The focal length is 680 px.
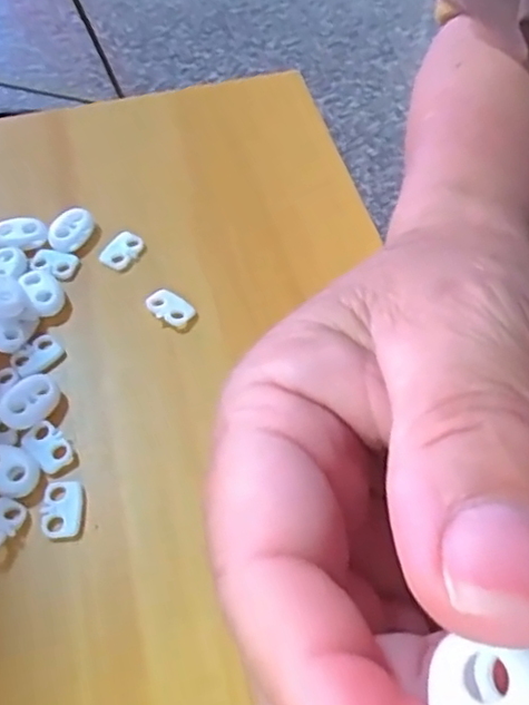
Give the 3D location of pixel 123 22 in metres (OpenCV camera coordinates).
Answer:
(-0.290, -0.676, 1.393)

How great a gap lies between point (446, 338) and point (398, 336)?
1.1 cm

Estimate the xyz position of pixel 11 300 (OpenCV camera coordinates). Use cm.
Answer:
(-9.1, -1.9, 24.4)

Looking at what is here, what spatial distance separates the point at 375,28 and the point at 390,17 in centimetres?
7.5

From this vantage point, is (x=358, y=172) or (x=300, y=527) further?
(x=358, y=172)

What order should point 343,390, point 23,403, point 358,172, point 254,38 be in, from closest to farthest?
1. point 343,390
2. point 23,403
3. point 358,172
4. point 254,38

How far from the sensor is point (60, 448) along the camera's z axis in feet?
0.735

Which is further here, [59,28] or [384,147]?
[59,28]

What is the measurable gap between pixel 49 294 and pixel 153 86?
1.154 m

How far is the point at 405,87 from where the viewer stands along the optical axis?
1.235 metres

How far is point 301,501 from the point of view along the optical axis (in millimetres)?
101

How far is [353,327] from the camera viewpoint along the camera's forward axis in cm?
12.6

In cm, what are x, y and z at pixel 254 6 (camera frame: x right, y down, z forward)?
(-2.1, -71.2, 140.5)

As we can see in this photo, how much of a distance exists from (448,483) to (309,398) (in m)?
0.036

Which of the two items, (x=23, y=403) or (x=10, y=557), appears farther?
(x=23, y=403)

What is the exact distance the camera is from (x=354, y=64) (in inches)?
50.31

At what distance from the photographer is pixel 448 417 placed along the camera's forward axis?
0.310 feet

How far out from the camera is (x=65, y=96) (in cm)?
120.7

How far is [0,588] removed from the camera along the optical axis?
203mm

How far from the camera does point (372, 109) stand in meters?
1.192

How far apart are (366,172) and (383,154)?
51 millimetres

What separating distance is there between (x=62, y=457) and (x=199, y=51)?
4.155 ft

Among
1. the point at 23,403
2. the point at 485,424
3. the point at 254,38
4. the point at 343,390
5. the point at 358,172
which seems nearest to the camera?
the point at 485,424
